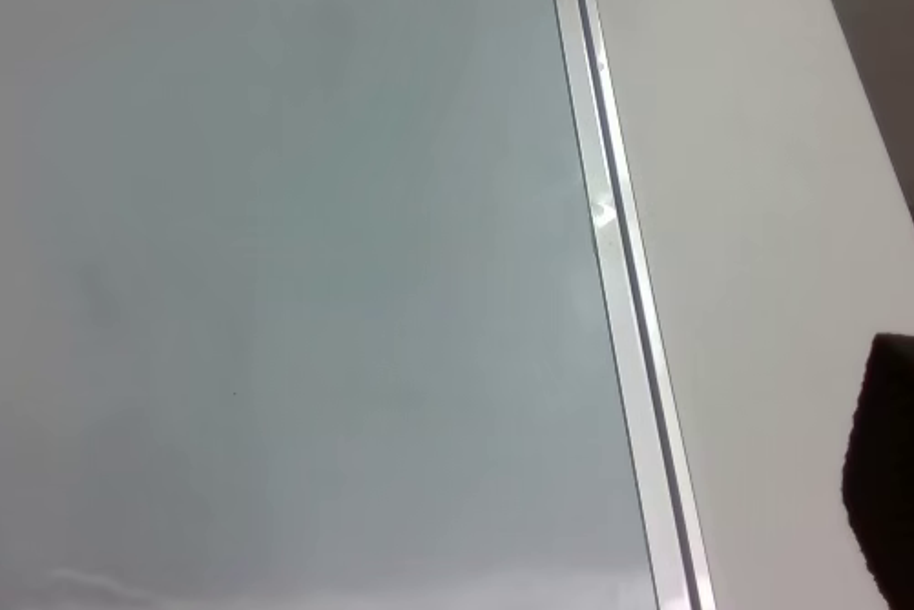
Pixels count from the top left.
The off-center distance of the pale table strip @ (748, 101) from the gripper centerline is 18 centimeters right.
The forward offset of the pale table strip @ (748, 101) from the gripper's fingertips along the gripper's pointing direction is 37 centimeters.
